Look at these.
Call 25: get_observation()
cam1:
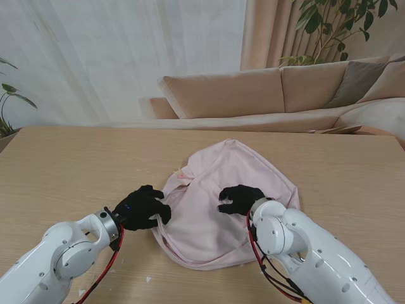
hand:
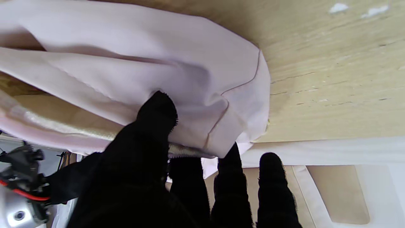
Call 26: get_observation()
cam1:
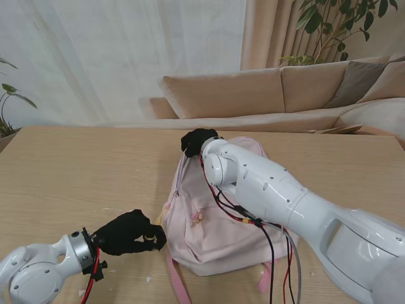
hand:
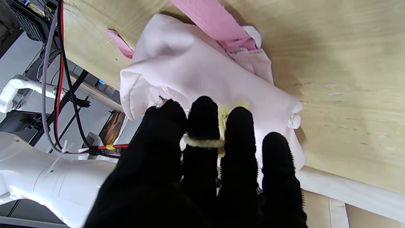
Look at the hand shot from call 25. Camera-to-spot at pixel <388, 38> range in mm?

132 millimeters

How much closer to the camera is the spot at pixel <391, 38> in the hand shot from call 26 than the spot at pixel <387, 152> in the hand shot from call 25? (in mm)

212 millimeters

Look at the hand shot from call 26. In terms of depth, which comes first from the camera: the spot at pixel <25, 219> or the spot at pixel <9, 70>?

The spot at pixel <9, 70>

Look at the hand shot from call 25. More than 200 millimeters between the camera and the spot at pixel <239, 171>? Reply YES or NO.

NO

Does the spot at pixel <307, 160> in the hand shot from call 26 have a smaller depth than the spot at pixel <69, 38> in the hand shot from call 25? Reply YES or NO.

NO

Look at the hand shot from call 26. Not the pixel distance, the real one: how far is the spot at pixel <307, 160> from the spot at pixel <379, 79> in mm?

372 millimeters

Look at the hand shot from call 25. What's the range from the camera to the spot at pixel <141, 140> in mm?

70 millimeters

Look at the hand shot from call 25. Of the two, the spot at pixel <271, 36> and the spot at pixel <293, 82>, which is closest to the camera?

The spot at pixel <271, 36>

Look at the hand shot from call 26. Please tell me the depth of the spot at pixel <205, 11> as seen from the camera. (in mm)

181 millimeters

